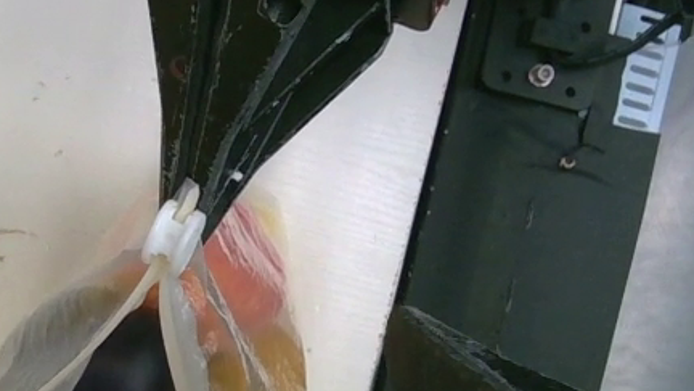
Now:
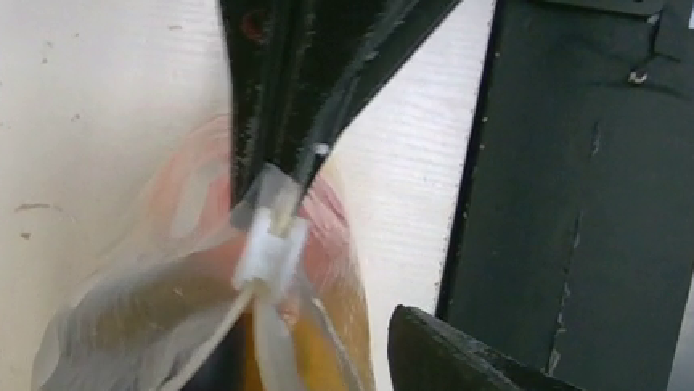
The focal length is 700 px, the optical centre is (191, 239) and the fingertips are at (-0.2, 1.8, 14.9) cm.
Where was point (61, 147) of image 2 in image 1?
[43, 179]
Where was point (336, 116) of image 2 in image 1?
[254, 152]
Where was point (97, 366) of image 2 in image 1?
[42, 361]
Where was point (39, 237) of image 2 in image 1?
[13, 260]
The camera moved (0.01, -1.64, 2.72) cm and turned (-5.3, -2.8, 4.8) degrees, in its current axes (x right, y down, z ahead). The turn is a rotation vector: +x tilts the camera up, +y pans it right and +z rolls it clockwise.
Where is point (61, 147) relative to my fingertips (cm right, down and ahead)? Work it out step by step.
In image 1: (43, 179)
Lens distortion: small
Corrected for the turn = (43, 179) rotated by (5.3, 2.8, -4.8) degrees = (70, 125)
Disparity in y = 125 - 147 = -22 px
Pixels from centre = 125 - 239 = -114 px
Depth = (focal length * move down - pixels from centre * move ahead) / disparity = (700 * (-1.64) - (-114) * 2.72) / (-22) = (-1148 - (-310.08)) / (-22) = -837.92 / (-22) = 38.1 cm
Right of the camera = (x - centre x) * depth / focal length = (61 - 191) * 38.1 / 700 = -7.1 cm
Down from the camera = (y - centre y) * depth / focal length = (147 - 239) * 38.1 / 700 = -5.0 cm
From the fingertips = (right, down, depth) - fingertips = (-7.1, -5.0, 38.1) - (-0.2, 1.8, 14.9) = (-6.9, -6.8, 23.2) cm
Between the fingers? no
